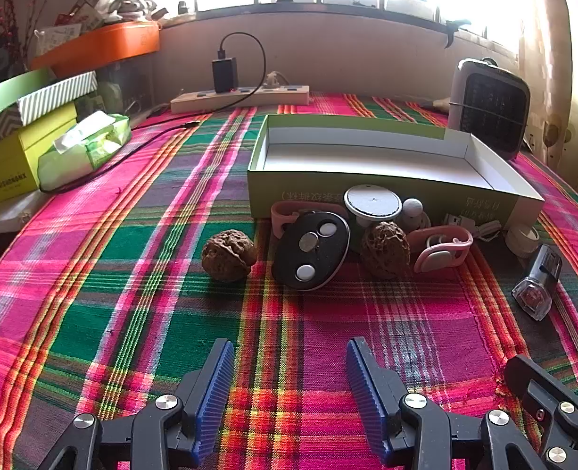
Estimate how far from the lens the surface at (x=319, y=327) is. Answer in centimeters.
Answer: 13.2cm
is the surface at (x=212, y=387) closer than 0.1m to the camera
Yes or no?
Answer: yes
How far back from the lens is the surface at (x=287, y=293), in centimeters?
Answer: 14.9cm
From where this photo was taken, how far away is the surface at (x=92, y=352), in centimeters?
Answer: 11.7cm
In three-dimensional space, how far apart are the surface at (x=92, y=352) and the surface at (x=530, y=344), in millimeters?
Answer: 241mm
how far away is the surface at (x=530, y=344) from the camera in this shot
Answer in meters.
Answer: 0.114m
